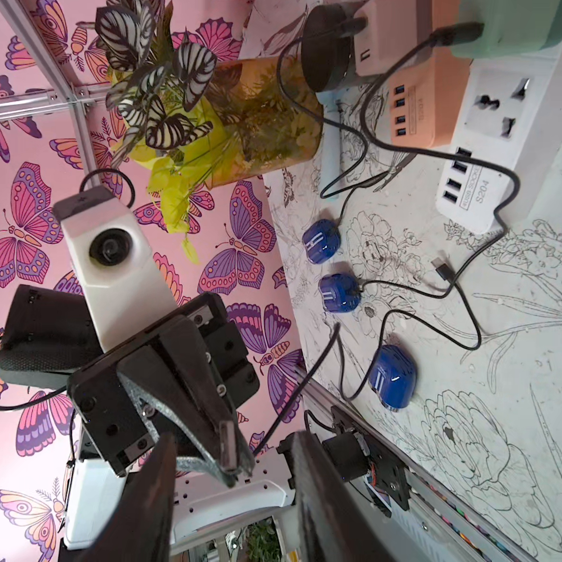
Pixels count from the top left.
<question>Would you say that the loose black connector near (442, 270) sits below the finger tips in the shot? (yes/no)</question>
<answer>No</answer>
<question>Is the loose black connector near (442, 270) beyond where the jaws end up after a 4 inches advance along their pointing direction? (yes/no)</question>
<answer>Yes</answer>
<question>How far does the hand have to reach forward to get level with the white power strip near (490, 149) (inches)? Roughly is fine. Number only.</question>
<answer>6</answer>
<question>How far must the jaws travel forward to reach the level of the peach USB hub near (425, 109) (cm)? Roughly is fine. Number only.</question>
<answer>21</answer>
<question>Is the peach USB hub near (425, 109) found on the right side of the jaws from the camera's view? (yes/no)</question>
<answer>Yes</answer>
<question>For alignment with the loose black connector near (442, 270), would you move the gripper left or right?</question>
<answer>right</answer>
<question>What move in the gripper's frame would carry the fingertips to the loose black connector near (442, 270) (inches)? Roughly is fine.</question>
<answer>right by 8, down by 2, forward by 8</answer>
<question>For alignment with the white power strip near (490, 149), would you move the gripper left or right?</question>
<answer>right</answer>
